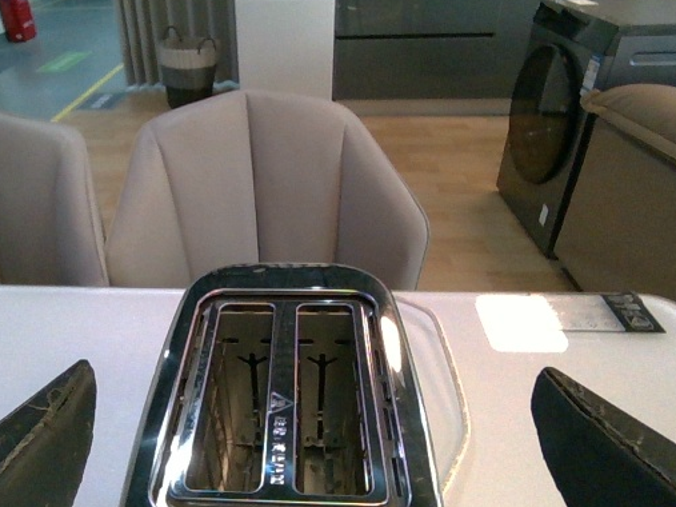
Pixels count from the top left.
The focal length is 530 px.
how far is the toaster @ x=279, y=435 off the gripper centerline, left or right, in cm?

Left by 0.3 centimeters

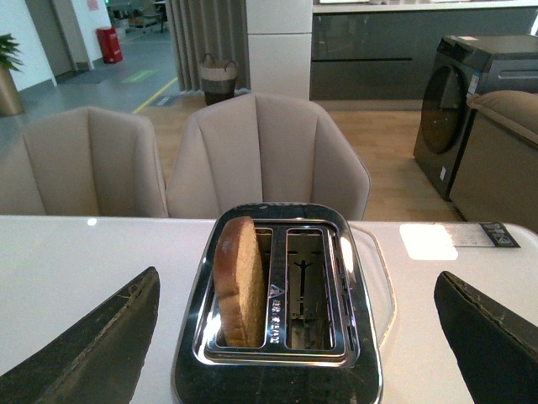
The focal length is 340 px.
how far is the bread @ x=237, y=282 off the gripper centerline, left or right, in cm?

Left by 3.2 centimeters

